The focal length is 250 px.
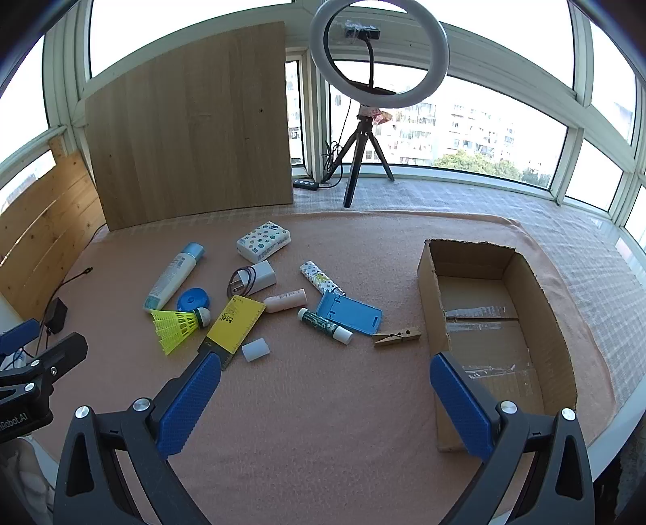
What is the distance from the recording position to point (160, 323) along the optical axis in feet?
0.795

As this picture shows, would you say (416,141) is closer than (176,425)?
No

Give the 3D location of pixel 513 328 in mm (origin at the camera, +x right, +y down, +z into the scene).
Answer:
(268, 69, 273)

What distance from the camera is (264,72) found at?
1.120ft

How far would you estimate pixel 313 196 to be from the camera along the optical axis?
536 mm

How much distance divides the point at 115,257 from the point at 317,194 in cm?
50.2

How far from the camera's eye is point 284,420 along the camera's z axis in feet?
0.727

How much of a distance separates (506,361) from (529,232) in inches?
15.89

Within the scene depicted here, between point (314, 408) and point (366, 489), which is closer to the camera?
point (366, 489)

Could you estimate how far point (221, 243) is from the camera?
42.5cm

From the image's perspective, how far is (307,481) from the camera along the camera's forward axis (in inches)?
6.96

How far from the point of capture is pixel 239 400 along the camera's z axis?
0.772ft

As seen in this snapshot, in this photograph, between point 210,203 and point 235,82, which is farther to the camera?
point 210,203

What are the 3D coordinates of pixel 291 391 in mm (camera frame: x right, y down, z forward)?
(-35, 119, 244)

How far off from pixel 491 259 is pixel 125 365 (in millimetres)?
559

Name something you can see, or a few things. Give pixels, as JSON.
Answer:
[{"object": "open brown cardboard box", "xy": [541, 307]}]

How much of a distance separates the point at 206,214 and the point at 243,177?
122mm

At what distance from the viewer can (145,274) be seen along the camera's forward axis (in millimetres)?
376
